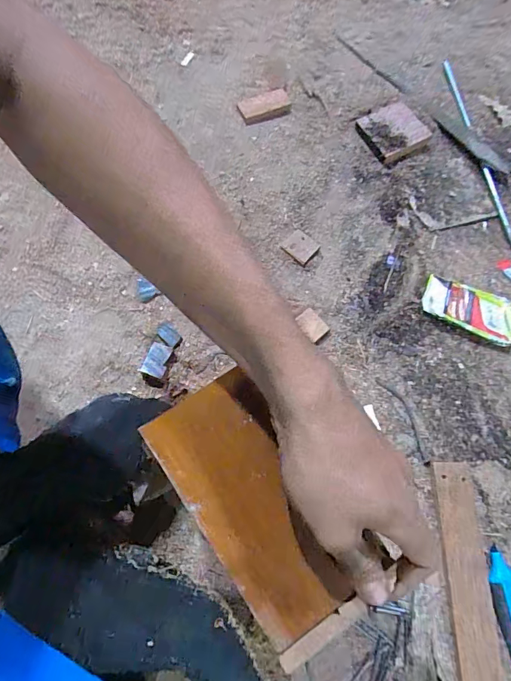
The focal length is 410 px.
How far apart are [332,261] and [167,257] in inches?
13.58

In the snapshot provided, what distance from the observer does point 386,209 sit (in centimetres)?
55.0

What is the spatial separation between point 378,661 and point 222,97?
74.3 centimetres

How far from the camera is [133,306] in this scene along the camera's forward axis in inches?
19.30

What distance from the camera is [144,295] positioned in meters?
0.497

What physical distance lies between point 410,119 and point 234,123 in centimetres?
26.5

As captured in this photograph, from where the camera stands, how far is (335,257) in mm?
523

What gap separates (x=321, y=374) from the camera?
20.5cm

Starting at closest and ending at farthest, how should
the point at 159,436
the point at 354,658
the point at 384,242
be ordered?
the point at 159,436 < the point at 354,658 < the point at 384,242

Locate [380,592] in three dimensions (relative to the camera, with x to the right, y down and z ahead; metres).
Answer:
(0.072, 0.146, 0.240)

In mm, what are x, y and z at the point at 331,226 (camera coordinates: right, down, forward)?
(102, -155, 547)

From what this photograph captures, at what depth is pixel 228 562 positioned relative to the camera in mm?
240

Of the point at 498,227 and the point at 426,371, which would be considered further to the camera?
the point at 498,227

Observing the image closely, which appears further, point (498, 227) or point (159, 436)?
point (498, 227)

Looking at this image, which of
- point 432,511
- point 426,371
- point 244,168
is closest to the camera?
point 432,511

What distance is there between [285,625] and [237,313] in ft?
0.599

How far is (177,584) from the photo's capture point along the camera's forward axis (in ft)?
1.078

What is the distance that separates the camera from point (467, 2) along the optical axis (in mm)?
751

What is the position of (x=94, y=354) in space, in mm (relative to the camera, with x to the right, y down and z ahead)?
(-189, 16, 472)

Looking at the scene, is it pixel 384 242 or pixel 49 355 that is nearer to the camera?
pixel 49 355

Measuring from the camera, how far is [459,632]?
0.379 m

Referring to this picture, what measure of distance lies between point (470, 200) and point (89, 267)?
0.514m

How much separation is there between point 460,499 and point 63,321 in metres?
0.474
